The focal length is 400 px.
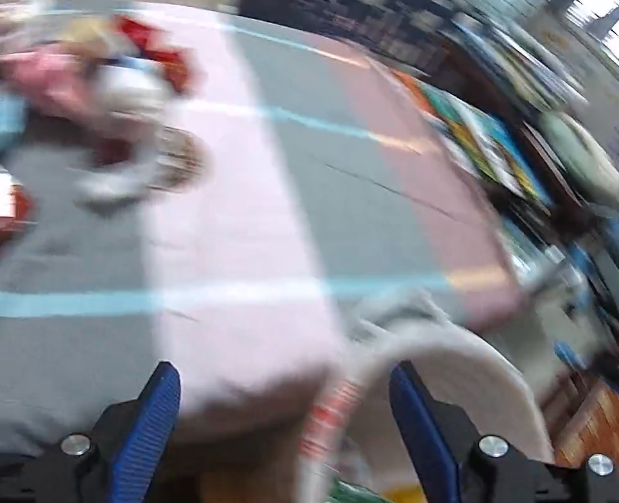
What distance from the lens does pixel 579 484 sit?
0.06 m

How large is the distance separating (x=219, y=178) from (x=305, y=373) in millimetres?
170

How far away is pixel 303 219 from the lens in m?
0.33

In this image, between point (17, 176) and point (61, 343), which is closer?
point (61, 343)

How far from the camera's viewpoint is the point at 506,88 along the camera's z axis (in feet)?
2.38

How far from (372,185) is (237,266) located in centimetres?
19.7

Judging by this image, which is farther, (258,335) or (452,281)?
(452,281)

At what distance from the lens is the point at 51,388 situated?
0.560 feet

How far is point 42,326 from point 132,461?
159 mm

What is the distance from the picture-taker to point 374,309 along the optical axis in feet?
1.03

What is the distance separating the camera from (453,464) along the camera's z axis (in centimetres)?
7.4

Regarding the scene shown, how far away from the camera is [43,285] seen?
199 millimetres

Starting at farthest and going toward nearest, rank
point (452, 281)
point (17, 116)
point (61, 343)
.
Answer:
point (452, 281) > point (17, 116) > point (61, 343)

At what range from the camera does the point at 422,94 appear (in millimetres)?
609

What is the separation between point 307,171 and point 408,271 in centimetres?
13.4

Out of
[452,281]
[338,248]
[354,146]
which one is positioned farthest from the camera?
[354,146]

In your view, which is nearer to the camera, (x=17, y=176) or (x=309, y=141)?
(x=17, y=176)

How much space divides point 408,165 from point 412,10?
160.1 centimetres

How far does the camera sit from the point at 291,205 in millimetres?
336

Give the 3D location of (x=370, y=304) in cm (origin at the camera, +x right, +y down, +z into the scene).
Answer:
(5.0, 4.3, 31.6)

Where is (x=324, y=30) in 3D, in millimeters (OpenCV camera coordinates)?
(84, -1011, 1610)

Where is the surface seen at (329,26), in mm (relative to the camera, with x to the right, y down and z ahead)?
(107, -1029, 1597)

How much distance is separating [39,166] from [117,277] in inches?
4.54
